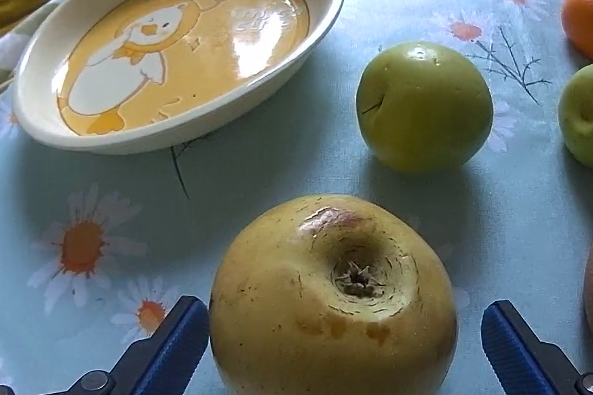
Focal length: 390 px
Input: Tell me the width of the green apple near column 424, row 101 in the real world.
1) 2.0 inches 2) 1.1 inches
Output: 1) 2.0 inches
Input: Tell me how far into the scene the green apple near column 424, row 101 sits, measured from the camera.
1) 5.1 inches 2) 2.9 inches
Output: 1) 5.1 inches
